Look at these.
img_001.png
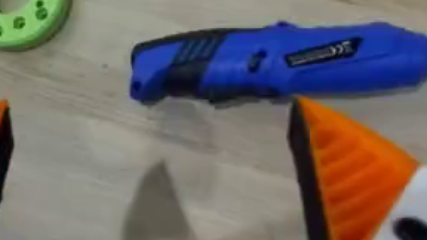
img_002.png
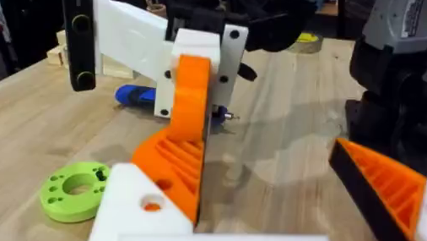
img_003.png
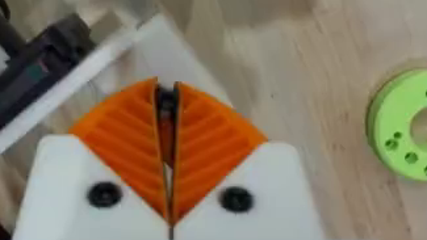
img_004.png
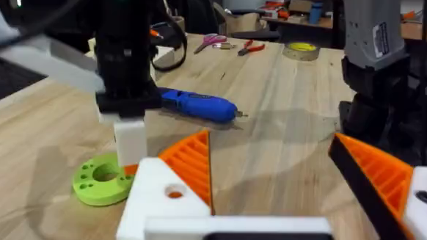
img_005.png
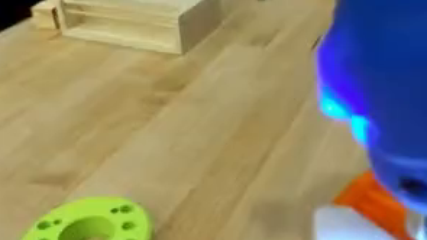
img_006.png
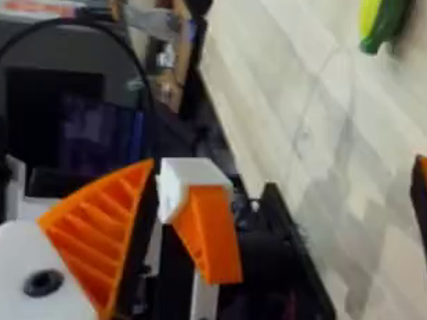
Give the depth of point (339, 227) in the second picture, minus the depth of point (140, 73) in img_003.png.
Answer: 15.5 cm
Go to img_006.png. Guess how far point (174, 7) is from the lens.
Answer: 165.0 cm
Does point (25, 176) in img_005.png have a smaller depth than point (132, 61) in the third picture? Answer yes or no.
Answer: no
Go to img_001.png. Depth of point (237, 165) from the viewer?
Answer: 39.8 cm
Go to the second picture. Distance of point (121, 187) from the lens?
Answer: 16.3 cm
